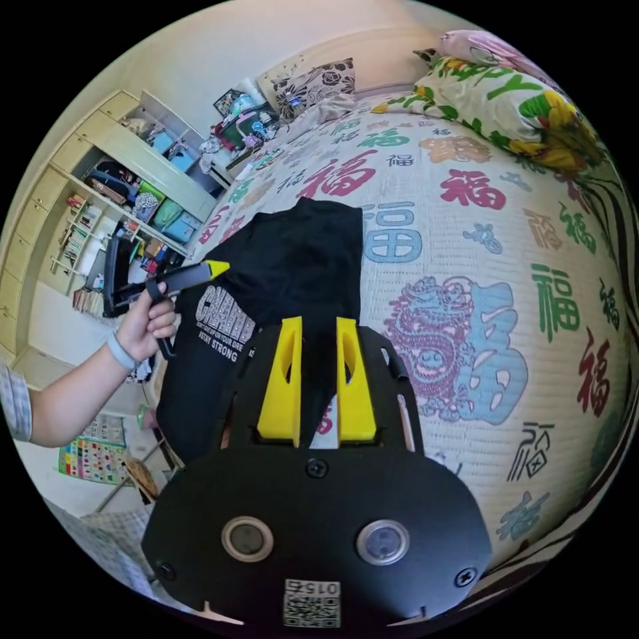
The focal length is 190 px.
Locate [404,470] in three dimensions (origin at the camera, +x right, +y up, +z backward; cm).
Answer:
(2.6, -4.3, -4.2)

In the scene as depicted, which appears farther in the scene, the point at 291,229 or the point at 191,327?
the point at 191,327

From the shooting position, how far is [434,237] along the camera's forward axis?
0.22 metres

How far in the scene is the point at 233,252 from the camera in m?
0.46

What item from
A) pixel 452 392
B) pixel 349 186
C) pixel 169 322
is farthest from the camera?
pixel 349 186

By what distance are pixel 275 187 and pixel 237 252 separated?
0.954 ft

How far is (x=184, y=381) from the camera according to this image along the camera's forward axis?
1.369ft

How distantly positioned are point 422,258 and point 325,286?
0.472 ft

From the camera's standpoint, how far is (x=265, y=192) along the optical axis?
551 mm

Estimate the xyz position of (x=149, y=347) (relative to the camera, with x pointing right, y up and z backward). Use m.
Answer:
(-0.313, -0.044, -0.263)

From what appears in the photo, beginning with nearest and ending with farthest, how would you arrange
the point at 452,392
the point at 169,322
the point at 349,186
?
the point at 452,392
the point at 169,322
the point at 349,186

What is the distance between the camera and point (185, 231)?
1.97 metres

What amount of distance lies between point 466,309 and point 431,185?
0.803ft

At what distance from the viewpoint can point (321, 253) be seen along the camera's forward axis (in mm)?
292

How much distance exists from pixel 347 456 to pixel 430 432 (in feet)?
0.57

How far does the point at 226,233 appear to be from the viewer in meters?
0.58

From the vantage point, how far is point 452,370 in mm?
169

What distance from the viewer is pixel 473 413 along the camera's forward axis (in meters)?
0.14

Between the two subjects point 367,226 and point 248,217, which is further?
point 248,217

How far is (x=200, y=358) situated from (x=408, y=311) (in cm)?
45.5

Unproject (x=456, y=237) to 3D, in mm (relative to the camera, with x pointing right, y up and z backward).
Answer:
(194, 122, -204)

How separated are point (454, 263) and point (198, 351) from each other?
0.55 metres
